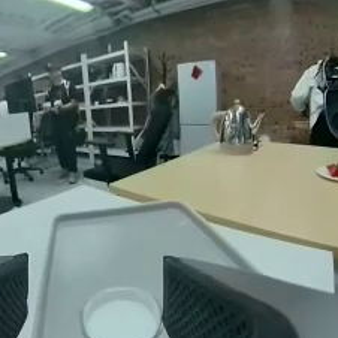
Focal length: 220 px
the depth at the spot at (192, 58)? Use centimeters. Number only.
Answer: 341.1
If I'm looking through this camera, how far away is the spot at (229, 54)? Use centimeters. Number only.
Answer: 318.0
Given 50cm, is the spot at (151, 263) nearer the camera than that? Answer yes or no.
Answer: yes
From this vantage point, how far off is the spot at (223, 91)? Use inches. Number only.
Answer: 132.8
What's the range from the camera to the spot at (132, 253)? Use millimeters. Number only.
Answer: 335
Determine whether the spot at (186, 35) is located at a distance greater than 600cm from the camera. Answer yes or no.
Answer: no
